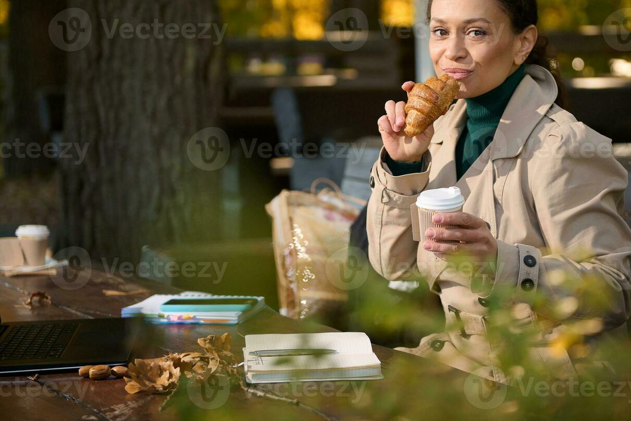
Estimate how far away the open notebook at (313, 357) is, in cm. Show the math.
Opposite edges: (243, 360), (376, 356)
True size ≈ 25.7 cm
Size in pixels = √((376 − 243)² + (360 − 356)²) = 133 px
Focal length ≈ 2460 px
Distance = focal length × true size ÷ size in pixels = 2460 × 25.7 ÷ 133 = 475.4 cm
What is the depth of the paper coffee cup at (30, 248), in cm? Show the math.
Opposite edges: (32, 224), (32, 266)
True size ≈ 9.5 cm
Size in pixels = 266 − 224 = 42 px
Distance = focal length × true size ÷ size in pixels = 2460 × 9.5 ÷ 42 = 556.4 cm
